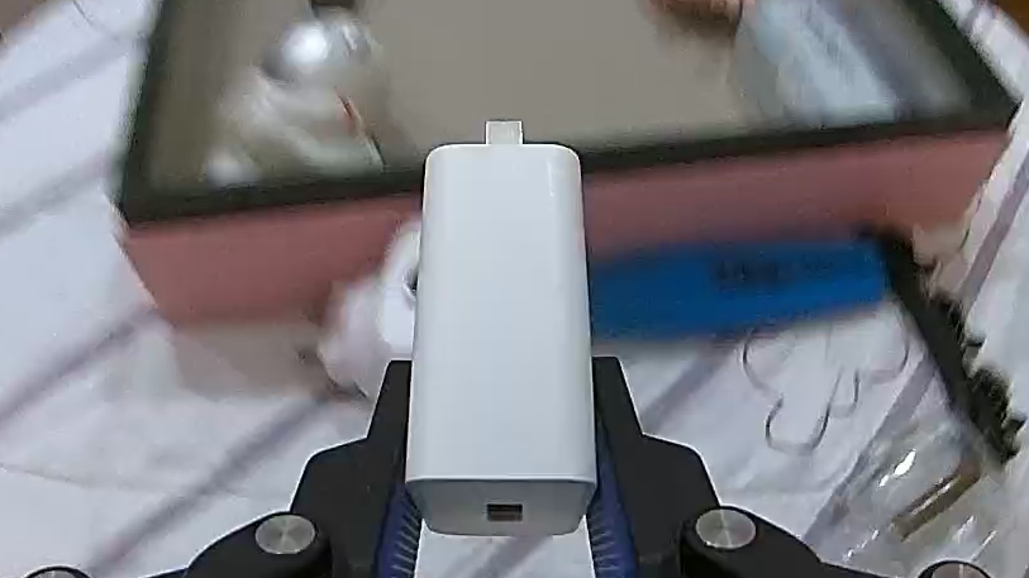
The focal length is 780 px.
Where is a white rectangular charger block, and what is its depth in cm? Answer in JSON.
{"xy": [501, 420], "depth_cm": 9.0}
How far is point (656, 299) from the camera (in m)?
0.224
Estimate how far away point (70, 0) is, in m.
0.330
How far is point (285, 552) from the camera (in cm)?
7.3
